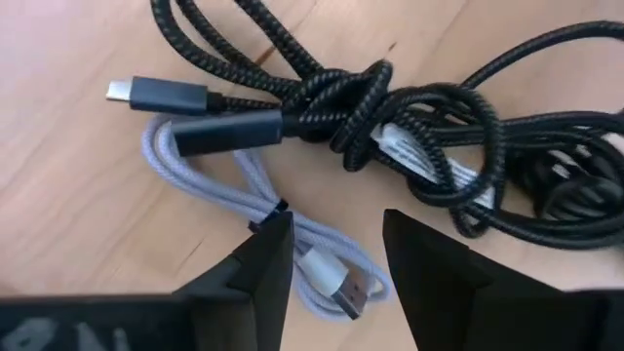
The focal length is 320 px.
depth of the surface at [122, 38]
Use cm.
11.6 cm

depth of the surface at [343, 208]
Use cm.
13.2 cm

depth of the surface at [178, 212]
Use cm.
12.4 cm

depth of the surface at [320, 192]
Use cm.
13.0 cm

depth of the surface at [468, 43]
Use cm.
13.3 cm

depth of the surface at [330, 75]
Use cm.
10.0 cm

